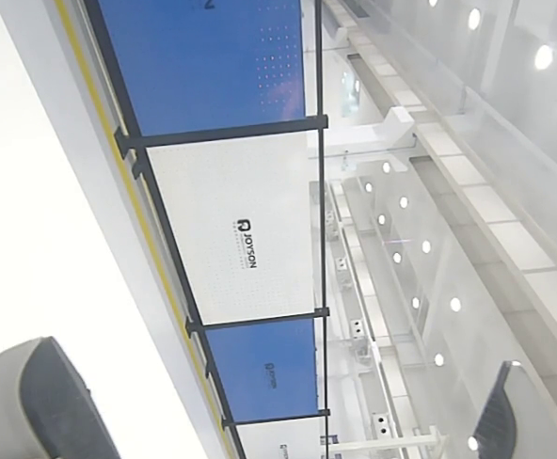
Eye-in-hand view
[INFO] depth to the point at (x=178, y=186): 2.17 meters
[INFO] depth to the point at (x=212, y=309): 2.50 meters
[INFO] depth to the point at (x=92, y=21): 2.19 meters
